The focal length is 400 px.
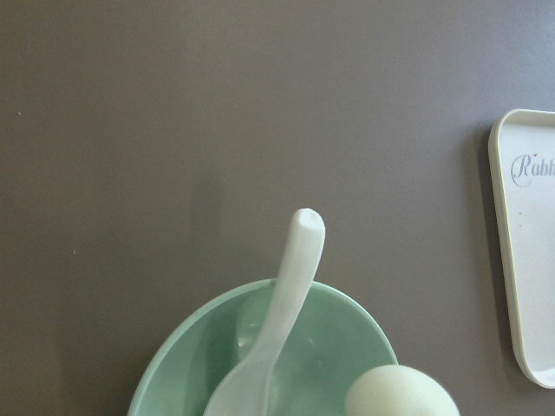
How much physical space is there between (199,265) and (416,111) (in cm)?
19.6

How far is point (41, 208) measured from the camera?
7.93 inches

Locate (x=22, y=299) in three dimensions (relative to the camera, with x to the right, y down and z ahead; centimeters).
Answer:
(-12.3, 4.3, 19.4)

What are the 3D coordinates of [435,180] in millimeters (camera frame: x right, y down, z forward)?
(118, -22, 302)

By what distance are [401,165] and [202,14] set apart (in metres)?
0.168

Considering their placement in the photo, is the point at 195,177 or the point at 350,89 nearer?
the point at 195,177

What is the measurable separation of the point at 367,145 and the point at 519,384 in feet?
0.724

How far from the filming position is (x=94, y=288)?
0.206 metres

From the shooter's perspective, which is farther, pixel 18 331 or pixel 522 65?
pixel 522 65

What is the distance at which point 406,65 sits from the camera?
0.303 m

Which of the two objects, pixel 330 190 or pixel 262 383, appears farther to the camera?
pixel 330 190

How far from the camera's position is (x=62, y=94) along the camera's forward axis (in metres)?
0.211

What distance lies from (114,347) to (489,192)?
29.0cm

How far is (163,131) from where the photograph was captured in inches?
9.01

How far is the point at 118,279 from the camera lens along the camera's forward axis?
21.1 centimetres

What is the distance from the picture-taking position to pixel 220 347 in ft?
0.687

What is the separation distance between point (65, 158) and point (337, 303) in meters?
0.157

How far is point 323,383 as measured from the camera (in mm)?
229

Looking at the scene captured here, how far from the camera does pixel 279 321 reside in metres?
0.206

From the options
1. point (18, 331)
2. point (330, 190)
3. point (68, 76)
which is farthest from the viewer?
point (330, 190)

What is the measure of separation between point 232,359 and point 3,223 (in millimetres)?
134

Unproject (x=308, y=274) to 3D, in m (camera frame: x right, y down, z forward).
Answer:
(0.014, 0.030, 0.190)

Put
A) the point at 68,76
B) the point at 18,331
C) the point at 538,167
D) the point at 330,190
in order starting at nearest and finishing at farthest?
the point at 18,331
the point at 68,76
the point at 330,190
the point at 538,167
